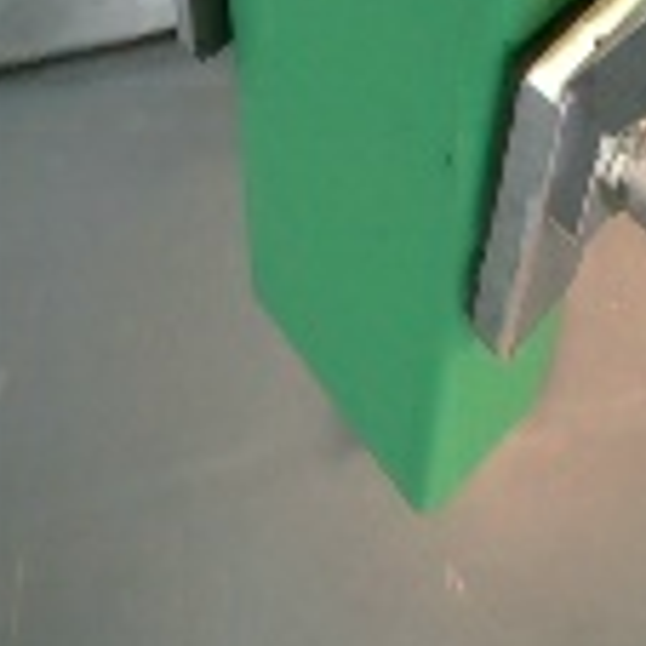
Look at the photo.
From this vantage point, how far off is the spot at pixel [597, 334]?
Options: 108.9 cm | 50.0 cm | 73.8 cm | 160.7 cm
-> 50.0 cm
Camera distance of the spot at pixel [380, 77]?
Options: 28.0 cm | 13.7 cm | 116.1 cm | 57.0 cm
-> 13.7 cm
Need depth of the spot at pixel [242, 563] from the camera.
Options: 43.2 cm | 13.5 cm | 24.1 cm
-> 43.2 cm
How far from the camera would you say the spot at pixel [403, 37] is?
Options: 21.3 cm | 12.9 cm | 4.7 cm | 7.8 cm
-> 12.9 cm
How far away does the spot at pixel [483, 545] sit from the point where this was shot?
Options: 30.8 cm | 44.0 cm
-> 44.0 cm
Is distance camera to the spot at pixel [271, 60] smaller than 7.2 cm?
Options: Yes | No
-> No
